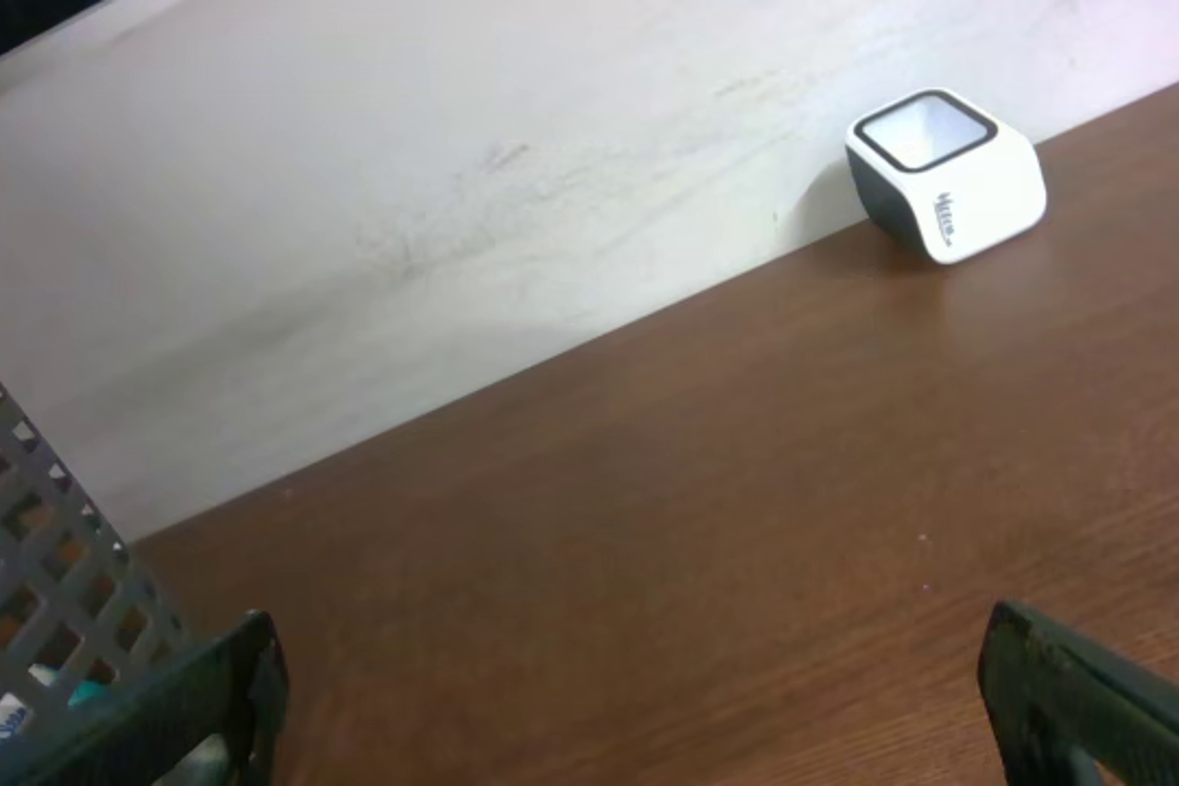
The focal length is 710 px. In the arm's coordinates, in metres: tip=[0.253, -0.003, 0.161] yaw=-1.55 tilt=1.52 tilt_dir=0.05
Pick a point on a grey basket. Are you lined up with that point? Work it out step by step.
Grey basket: at (55, 603)
Spot straight below the gripper: below the picture
Gap right in the picture ~ -0.274 m
Gap up in the picture ~ 0.140 m
Picture right, in the arm's axes = (cos(yaw), sin(yaw)) = (cos(-1.55), sin(-1.55)) = (0.021, -1.000)
Picture up, in the arm's axes = (-sin(yaw), cos(yaw)) = (1.000, 0.021)
Move = gap right * picture right + gap up * picture up = -0.274 * (0.021, -1.000) + 0.140 * (1.000, 0.021) = (0.134, 0.277) m
New position = tip + move = (0.253, -0.003) + (0.134, 0.277) = (0.387, 0.274) m
Distance to move = sqrt(0.134**2 + 0.277**2) = 0.308 m
Lined up (within 0.02 m)? 0.308 >= 0.02, so no
